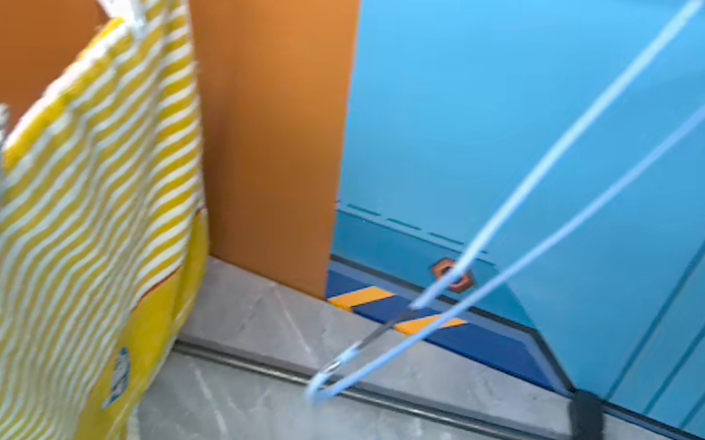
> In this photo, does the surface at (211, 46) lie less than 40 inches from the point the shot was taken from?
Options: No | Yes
Yes
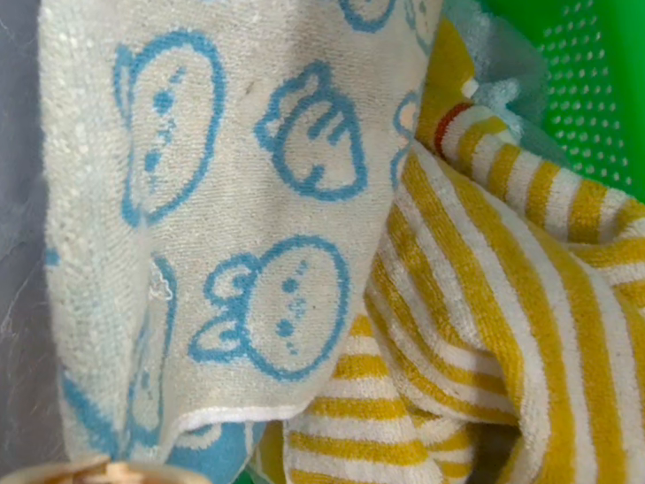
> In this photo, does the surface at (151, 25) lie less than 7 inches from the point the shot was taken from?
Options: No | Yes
Yes
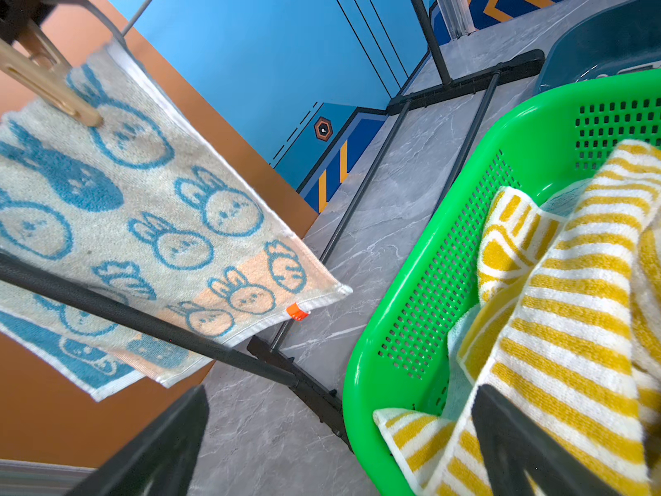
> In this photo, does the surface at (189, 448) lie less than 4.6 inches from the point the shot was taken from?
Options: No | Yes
Yes
